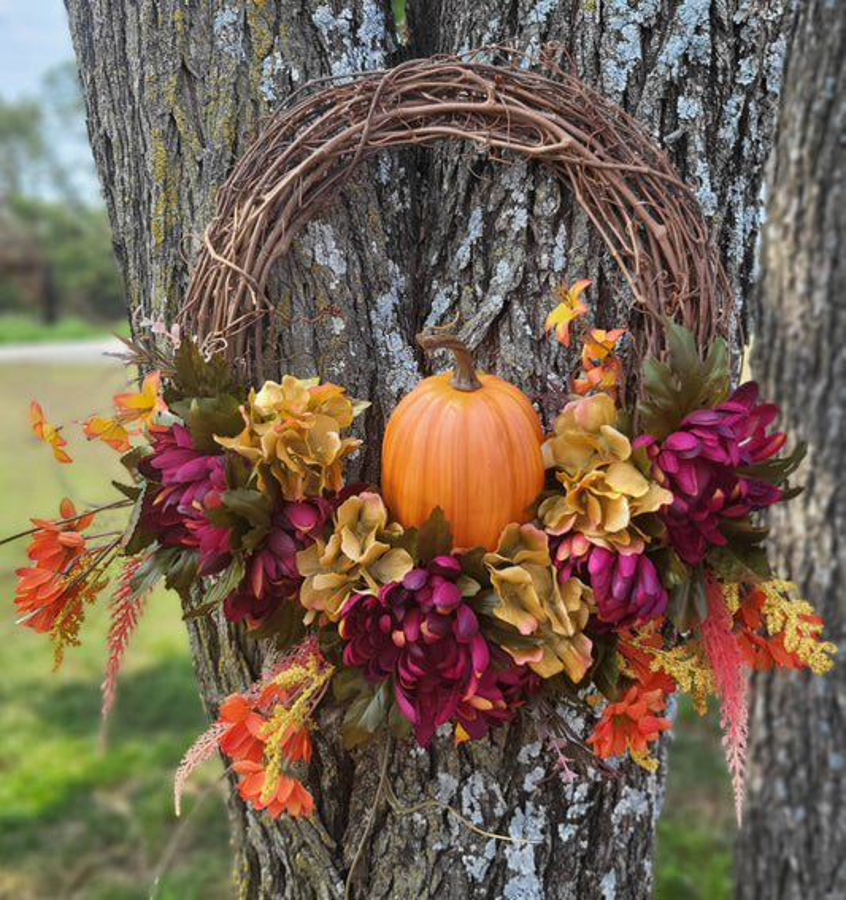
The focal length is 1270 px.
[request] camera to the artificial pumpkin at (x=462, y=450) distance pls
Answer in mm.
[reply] Approximately 868 mm.
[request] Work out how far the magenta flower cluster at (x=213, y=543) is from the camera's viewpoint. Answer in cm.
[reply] Somewhere near 86.3 cm.
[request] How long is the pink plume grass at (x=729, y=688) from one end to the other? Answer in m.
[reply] It comes to about 0.173 m.
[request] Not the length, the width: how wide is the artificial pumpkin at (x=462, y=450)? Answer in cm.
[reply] Looks like 11.1 cm.
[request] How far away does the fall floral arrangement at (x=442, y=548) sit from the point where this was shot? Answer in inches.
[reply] It's 33.8 in away.
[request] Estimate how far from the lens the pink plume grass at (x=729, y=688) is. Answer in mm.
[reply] Estimated at 900 mm.
